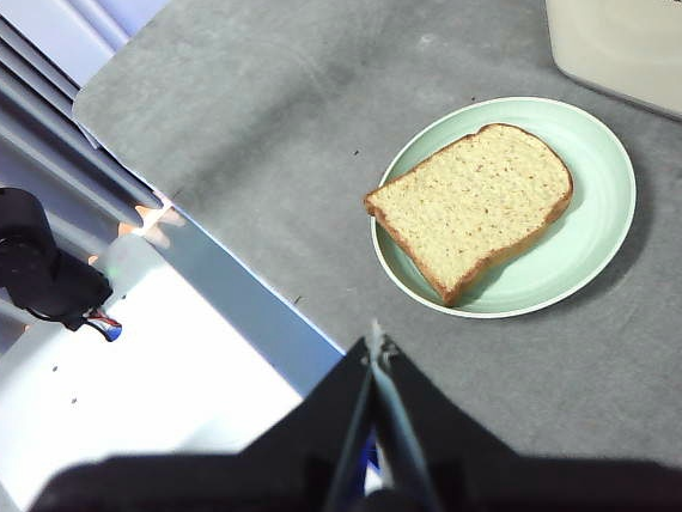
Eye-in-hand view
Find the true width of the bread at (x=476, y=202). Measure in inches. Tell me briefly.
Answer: The bread at (x=476, y=202): about 5.5 inches.
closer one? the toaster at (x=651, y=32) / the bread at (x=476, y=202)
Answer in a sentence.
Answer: It's the toaster.
